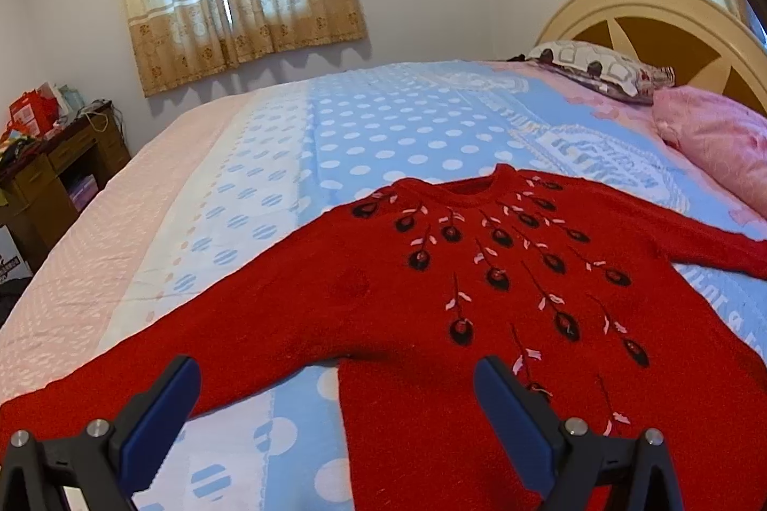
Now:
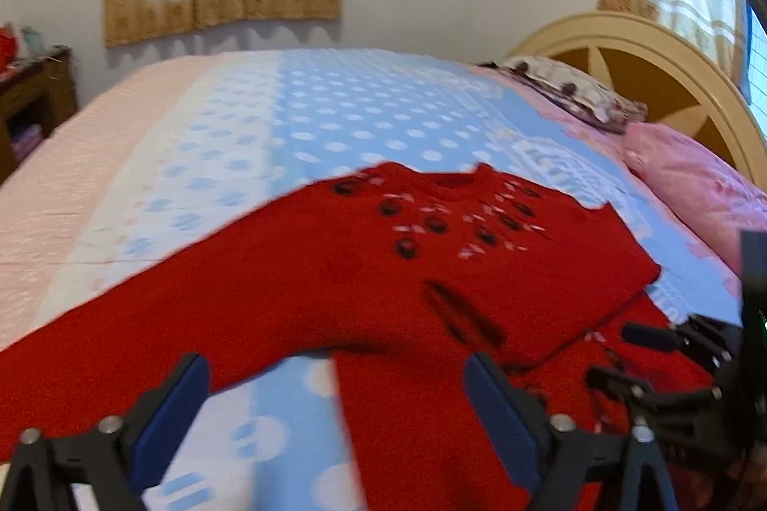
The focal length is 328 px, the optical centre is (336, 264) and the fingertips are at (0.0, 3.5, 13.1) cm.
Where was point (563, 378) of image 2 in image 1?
[579, 374]
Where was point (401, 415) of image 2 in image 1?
[398, 415]
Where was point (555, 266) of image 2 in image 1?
[572, 258]
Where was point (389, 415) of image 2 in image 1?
[386, 415]
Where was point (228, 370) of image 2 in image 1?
[250, 381]
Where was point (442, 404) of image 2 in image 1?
[447, 406]
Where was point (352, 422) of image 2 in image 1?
[350, 423]
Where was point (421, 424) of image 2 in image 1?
[423, 424]
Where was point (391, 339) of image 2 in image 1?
[399, 346]
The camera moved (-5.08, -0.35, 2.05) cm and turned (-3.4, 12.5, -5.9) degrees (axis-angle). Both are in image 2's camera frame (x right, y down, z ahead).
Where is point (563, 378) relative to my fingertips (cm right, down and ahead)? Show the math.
Same point in image 1: (579, 374)
Lens distortion: too large to triangulate
Depth ≈ 18.1 cm
Right of the camera ≈ 16.2 cm
Down from the camera ≈ 8.1 cm
From the fingertips = (right, down, depth) - fingertips = (16.2, 8.1, 18.1) - (0.0, 3.5, 13.1) = (16.2, 4.6, 5.0) cm
Between the fingers? no
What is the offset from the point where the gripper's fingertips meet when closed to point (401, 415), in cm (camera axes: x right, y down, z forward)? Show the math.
Same point in image 1: (398, 415)
Lens distortion: small
With the camera's turn undone = (398, 415) rotated by (3.4, -12.5, 5.9) degrees = (311, 392)
Disparity in x = 311 - 401 = -90 px
Pixels from centre = 311 - 336 = -25 px
Depth = (focal length * move right - pixels from centre * move ahead) / disparity = (328 * (-5.08) - (-25) * 2.05) / (-90) = (-1666.24 - (-51.25)) / (-90) = -1614.99 / (-90) = 17.9 cm
Right of the camera ≈ 3.9 cm
Down from the camera ≈ 9.0 cm
From the fingertips = (right, down, depth) - fingertips = (3.9, 9.0, 17.9) - (0.0, 3.5, 13.1) = (3.9, 5.5, 4.8) cm
Between the fingers? no
